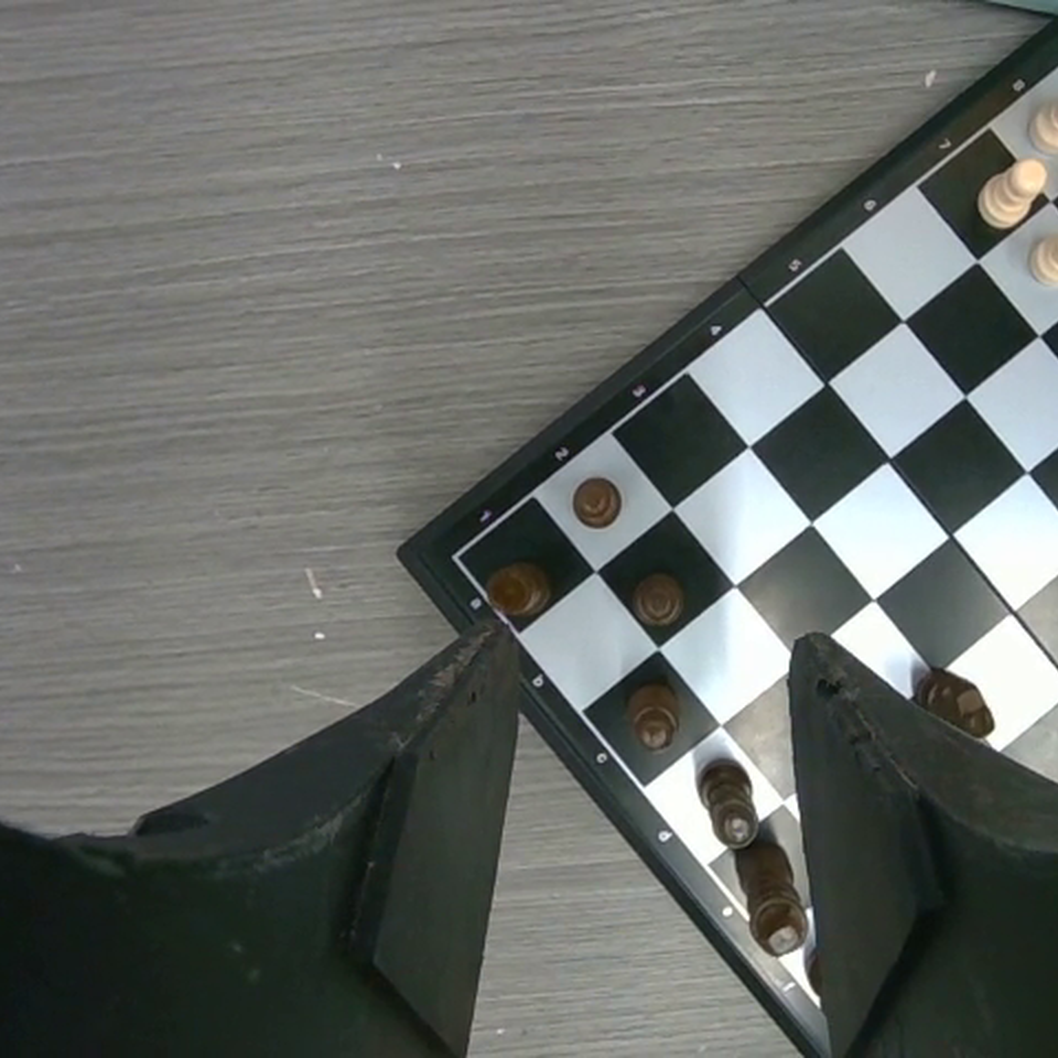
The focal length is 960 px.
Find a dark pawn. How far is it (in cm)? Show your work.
Location: (948, 684)
Edges: (920, 680), (992, 721)
Span in the image = √((992 − 920)² + (721 − 680)²) = 83 px
Physical span ≈ 2.5 cm
Depth = focal length × physical span ÷ span in the image = 960 × 2.5 ÷ 83 = 28.9 cm
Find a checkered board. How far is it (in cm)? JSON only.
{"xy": [882, 457], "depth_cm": 30.6}
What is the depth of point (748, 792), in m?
0.293
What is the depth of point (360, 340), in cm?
32.1
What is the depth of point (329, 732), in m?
0.100
